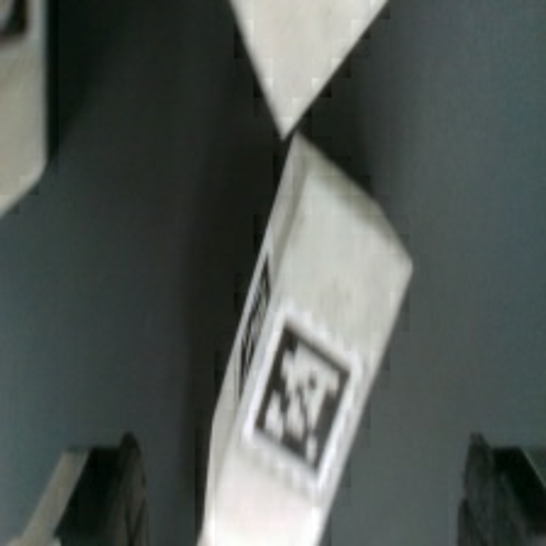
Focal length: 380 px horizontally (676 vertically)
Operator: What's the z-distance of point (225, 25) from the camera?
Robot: 0.107 m
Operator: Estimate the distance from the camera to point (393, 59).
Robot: 0.113 m
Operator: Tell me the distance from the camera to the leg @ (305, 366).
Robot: 0.102 m
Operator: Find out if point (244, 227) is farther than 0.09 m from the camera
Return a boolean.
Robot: true
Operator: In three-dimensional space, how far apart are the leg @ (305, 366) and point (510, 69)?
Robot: 0.081 m
